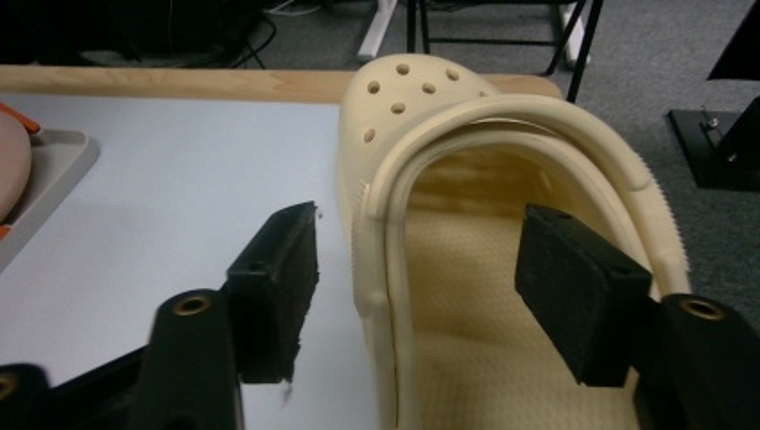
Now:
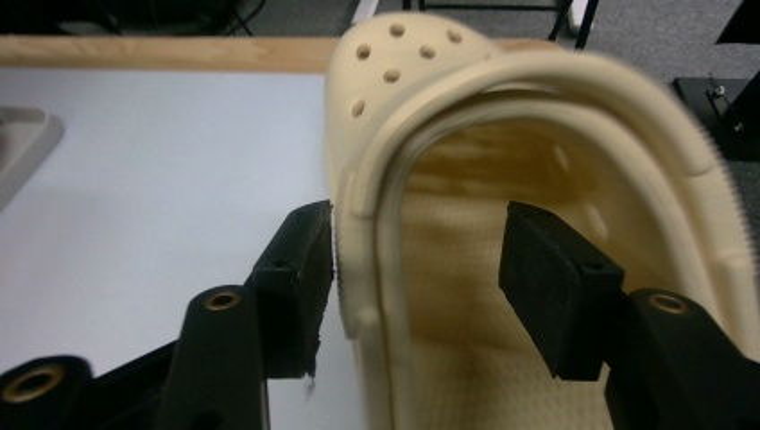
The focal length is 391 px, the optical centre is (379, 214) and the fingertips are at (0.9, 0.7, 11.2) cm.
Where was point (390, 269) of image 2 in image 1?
[396, 261]
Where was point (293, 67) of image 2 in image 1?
[307, 97]
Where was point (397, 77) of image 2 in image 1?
[402, 110]
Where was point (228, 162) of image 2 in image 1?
[249, 181]
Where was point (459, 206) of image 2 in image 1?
[456, 221]
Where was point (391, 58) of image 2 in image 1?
[398, 93]
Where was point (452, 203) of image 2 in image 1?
[450, 218]
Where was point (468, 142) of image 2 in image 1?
[464, 166]
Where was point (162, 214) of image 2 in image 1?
[189, 226]
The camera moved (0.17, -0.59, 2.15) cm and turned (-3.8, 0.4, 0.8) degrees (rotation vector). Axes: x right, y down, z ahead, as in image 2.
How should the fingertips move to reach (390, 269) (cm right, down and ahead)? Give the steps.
Match in image 1: (396, 261)
Lens distortion: small
With the camera's turn undone = (396, 261) rotated by (3.8, -0.4, -0.8) degrees = (394, 235)
Disparity in y = 235 − 269 = -34 px
Pixels from centre = 235 − 214 = 21 px
Depth = (focal length × move down − pixels from centre × move ahead) / disparity = (391 × (-0.59) − 21 × 2.15) / (-34) = (-230.69 − 45.15) / (-34) = -275.84 / (-34) = 8.1 cm
Right of the camera = (x − centre x) × depth / focal length = (390 − 379) × 8.1 / 391 = 0.2 cm
Down from the camera = (y − centre y) × depth / focal length = (269 − 214) × 8.1 / 391 = 1.1 cm
From the fingertips = (right, down, depth) − fingertips = (0.2, 1.1, 8.1) − (0.9, 0.7, 11.2) = (-0.7, 0.4, -3.1) cm
Is that point where the fingertips would close? maybe
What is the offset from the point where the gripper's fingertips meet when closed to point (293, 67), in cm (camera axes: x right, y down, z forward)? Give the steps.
Match in image 1: (307, 97)
Lens distortion: small
With the camera's turn undone = (307, 97) rotated by (3.8, -0.4, -0.8) degrees = (301, 69)
Disparity in x = 301 − 293 = 8 px, too small to triangulate
Depth by eye ≈ 29.7 cm
Right of the camera ≈ -6.6 cm
Down from the camera ≈ -11.3 cm
From the fingertips = (right, down, depth) − fingertips = (-6.6, -11.3, 29.7) − (0.9, 0.7, 11.2) = (-7.5, -12.0, 18.5) cm
Is that point where the fingertips would close? no
